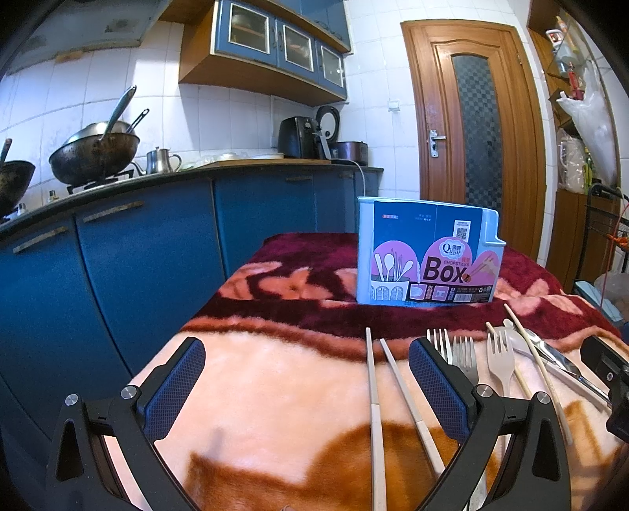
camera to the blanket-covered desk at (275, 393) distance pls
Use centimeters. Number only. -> 15.9
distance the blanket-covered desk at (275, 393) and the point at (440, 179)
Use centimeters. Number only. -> 153.4
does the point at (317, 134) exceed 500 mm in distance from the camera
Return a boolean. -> True
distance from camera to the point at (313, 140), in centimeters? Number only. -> 116.7
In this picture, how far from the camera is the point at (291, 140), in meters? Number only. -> 1.156
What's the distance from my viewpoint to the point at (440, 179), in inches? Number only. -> 50.0
